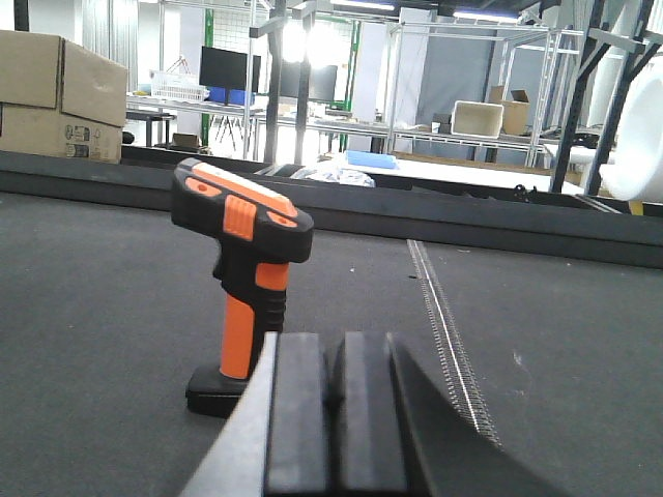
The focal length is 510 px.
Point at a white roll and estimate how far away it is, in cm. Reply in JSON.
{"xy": [634, 178], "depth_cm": 132.4}
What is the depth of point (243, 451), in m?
0.079
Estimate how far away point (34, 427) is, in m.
0.347
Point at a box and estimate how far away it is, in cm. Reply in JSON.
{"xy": [58, 87], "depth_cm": 93.1}
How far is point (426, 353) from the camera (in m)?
0.509
